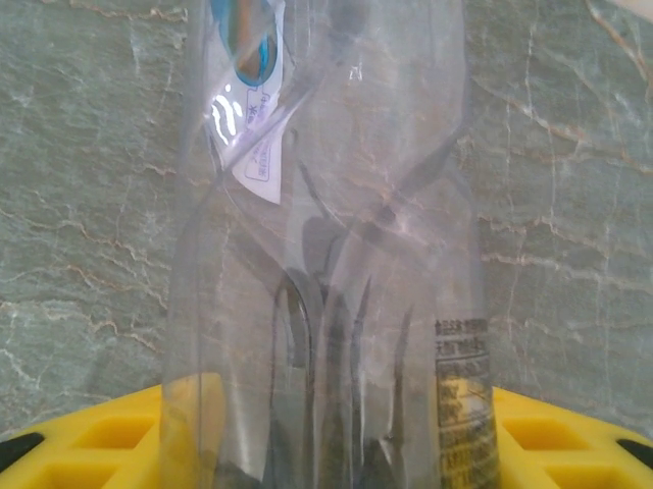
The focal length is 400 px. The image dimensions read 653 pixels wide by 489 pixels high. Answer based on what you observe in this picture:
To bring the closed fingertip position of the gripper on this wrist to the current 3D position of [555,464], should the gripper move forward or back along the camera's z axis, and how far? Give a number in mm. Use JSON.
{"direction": "back", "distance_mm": 36}

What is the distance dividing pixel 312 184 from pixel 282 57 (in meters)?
0.036

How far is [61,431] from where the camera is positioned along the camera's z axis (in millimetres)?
65

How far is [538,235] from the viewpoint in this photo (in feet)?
0.353

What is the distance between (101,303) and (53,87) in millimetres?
59

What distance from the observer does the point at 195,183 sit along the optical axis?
10.2 cm

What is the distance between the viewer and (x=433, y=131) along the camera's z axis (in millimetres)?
108

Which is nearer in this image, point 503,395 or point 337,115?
point 503,395

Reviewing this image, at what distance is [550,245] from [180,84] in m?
0.109

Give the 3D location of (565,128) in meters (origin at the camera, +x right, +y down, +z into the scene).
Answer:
(0.070, -0.034, 0.115)

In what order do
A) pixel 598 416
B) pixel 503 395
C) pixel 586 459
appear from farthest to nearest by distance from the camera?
1. pixel 598 416
2. pixel 503 395
3. pixel 586 459

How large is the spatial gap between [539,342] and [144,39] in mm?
132

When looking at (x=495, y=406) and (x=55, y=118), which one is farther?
(x=55, y=118)

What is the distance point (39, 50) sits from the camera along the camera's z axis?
4.17 inches

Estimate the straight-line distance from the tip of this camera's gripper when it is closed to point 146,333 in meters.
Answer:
0.045

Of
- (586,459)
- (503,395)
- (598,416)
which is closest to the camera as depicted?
(586,459)

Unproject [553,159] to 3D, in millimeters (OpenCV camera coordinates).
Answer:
(65, -24, 112)

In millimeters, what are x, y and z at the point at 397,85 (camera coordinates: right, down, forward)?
(20, -43, 108)

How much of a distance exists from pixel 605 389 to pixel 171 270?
113mm

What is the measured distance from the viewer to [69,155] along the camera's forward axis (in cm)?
10.1

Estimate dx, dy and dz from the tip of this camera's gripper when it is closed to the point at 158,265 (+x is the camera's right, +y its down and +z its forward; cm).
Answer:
(-4.1, -3.0, 0.4)

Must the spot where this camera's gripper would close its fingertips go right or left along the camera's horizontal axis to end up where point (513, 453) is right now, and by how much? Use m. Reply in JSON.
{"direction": "right", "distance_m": 0.028}

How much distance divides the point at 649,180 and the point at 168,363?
138mm

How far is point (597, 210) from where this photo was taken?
4.35 inches

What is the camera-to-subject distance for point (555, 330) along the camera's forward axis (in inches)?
4.05

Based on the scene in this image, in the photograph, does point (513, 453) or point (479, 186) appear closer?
point (513, 453)

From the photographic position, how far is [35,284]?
94 millimetres
